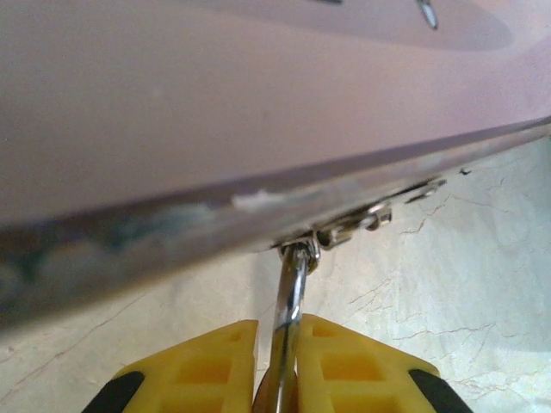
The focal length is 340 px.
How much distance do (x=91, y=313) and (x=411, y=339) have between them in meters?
0.141

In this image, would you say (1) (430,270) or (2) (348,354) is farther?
(1) (430,270)

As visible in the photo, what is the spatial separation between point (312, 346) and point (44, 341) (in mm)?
65

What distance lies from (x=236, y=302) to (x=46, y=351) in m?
0.054

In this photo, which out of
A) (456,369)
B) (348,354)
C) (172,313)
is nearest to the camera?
(348,354)

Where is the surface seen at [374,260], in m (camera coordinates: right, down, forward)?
(0.049, 0.025, 0.159)

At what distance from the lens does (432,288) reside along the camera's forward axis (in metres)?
0.182

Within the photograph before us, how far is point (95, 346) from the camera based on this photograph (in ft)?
0.286

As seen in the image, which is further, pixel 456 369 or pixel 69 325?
pixel 456 369

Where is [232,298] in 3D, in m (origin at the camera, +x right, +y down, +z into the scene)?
(-0.013, 0.030, 0.113)

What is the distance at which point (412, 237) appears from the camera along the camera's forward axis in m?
0.182

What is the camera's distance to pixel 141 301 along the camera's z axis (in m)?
0.096

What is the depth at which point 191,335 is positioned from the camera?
102 mm

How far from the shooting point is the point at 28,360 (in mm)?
79

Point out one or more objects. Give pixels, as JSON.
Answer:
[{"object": "padlock", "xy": [292, 288]}, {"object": "small metal hasp", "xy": [344, 231]}]

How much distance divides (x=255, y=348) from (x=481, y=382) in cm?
18.3

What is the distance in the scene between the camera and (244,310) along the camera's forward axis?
4.50 inches

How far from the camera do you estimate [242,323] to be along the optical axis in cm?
8.4
